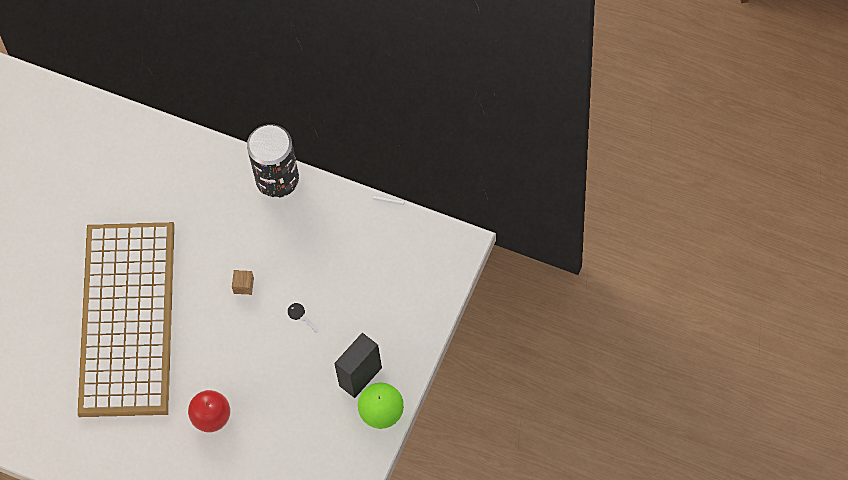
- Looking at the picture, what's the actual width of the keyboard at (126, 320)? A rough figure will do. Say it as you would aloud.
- thirteen centimetres
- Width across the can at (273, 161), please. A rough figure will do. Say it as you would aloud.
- six centimetres
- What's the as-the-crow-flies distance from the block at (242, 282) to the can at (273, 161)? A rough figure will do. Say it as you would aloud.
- eighteen centimetres
